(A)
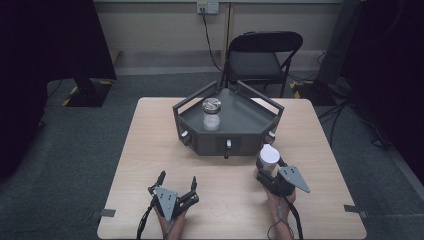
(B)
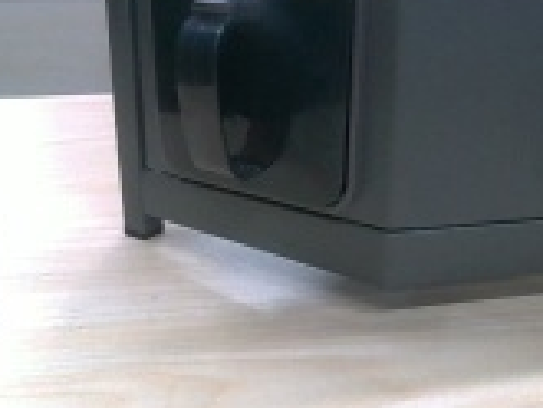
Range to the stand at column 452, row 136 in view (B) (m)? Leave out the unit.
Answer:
0.228
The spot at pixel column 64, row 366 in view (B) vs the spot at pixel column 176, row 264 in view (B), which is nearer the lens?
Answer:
spot at pixel column 64, row 366 in view (B)
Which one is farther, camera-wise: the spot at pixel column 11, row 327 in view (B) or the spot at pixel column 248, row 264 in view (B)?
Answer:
spot at pixel column 248, row 264 in view (B)
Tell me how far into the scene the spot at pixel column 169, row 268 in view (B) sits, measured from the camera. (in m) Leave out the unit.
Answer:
0.296
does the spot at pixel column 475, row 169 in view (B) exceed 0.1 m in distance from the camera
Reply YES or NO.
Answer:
YES
